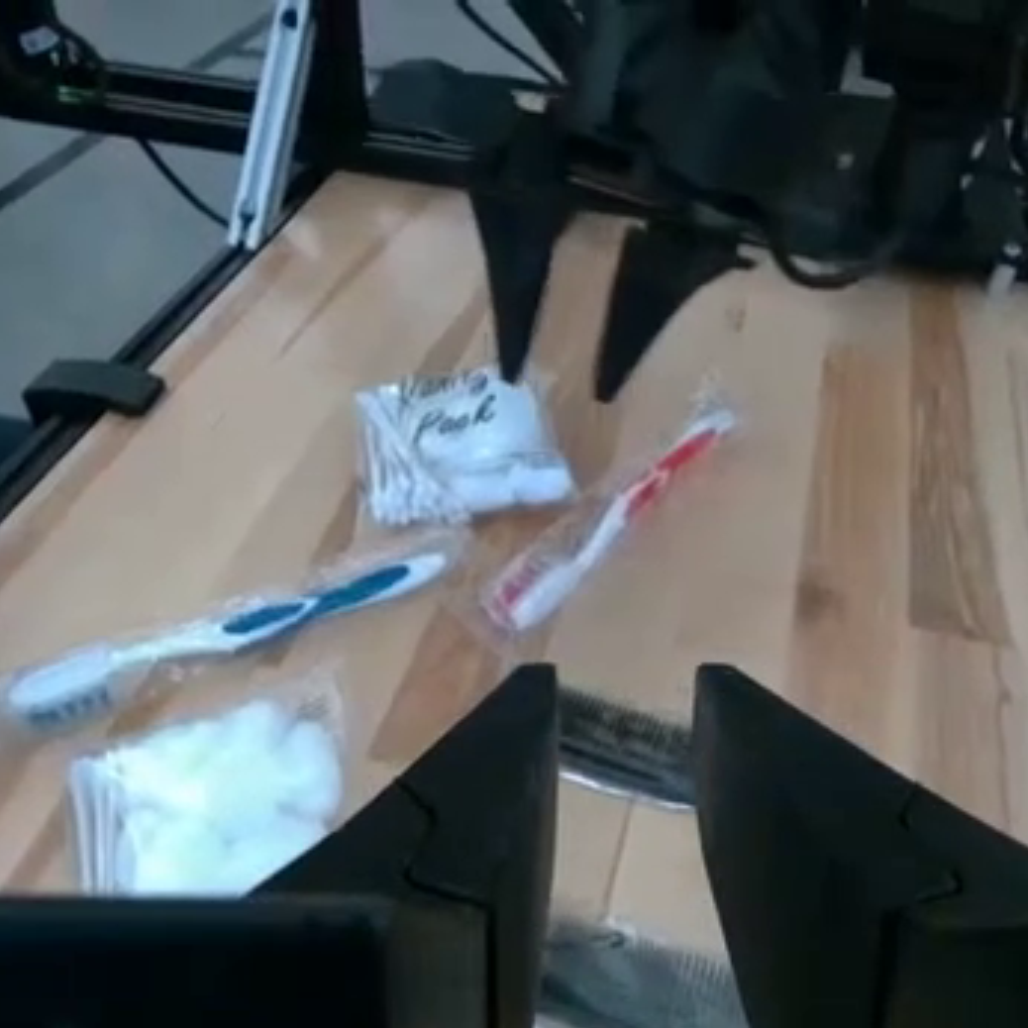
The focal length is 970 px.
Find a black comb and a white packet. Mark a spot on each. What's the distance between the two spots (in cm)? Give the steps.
Black comb: at (625, 744), depth ~ 32.7 cm
White packet: at (464, 459), depth ~ 39.4 cm
Gap across the image ~ 11.8 cm
Depth gap = 39.4 - 32.7 = 6.7 cm
Distance = sqrt(gap across the image**2 + depth gap**2) = sqrt(11.8**2 + 6.7**2) = 13.6 cm
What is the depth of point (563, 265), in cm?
54.9
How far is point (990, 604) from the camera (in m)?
0.380
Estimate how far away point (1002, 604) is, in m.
0.380
